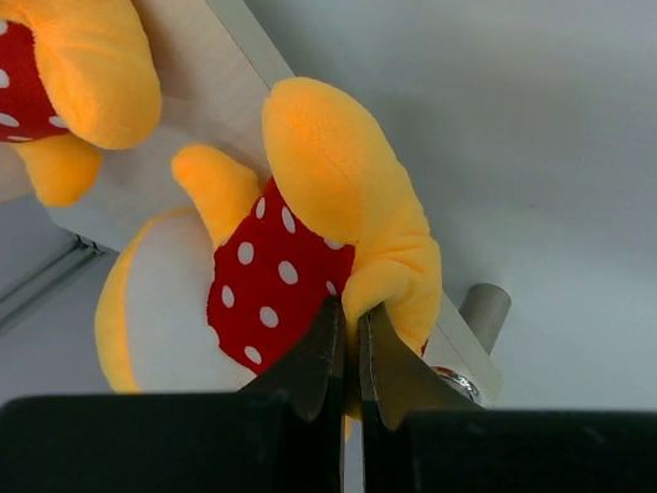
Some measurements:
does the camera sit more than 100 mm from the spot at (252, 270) Yes
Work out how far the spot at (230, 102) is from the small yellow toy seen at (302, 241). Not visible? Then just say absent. Looks like 80 mm.
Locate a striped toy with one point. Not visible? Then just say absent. absent
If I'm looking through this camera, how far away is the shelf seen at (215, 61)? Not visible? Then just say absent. The depth is 186 mm.
